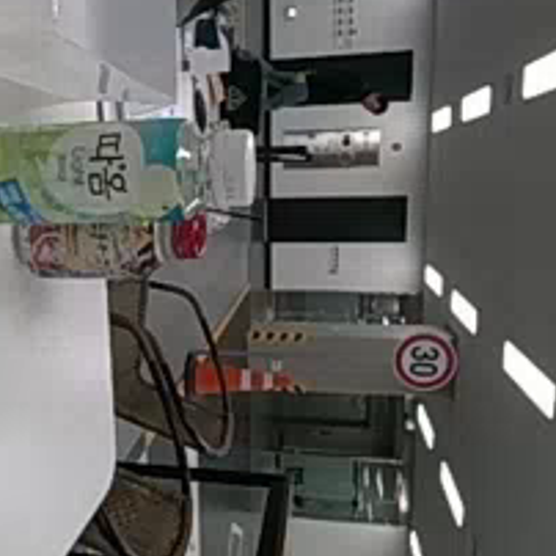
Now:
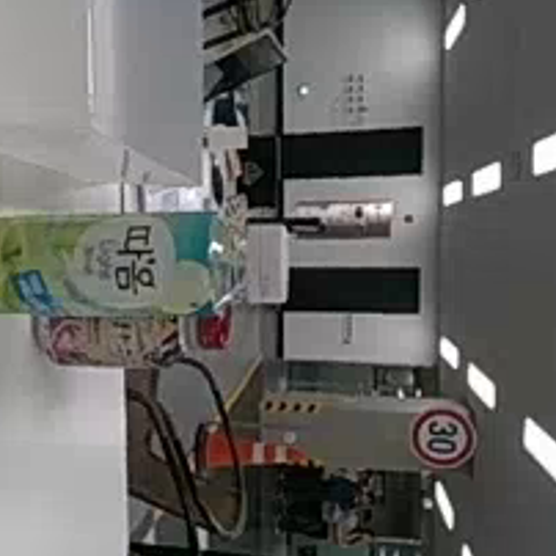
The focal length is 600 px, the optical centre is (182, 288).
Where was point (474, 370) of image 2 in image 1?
[458, 296]
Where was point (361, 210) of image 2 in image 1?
[349, 138]
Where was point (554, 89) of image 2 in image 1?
[548, 7]
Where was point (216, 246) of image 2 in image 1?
[184, 152]
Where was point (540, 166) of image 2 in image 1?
[530, 89]
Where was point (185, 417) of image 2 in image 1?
[175, 346]
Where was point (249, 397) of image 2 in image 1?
[236, 326]
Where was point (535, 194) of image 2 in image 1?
[524, 117]
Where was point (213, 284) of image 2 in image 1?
[182, 188]
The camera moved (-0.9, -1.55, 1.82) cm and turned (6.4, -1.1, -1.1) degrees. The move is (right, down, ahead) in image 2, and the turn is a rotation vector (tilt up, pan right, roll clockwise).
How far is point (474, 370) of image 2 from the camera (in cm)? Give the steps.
Same point in image 1: (458, 296)
Lens distortion: small
Corrected for the turn = (458, 296) rotated by (-6.4, 1.1, 1.1) degrees = (474, 369)
Parallax in y = 369 - 370 = -1 px, too small to triangulate
Estimated depth ≈ 761.2 cm
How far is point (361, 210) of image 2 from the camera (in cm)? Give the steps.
Same point in image 1: (349, 138)
Lens distortion: small
Corrected for the turn = (349, 138) rotated by (-6.4, 1.1, 1.1) degrees = (360, 210)
Parallax in x = 360 - 361 = -1 px, too small to triangulate
Estimated depth ≈ 1078.3 cm
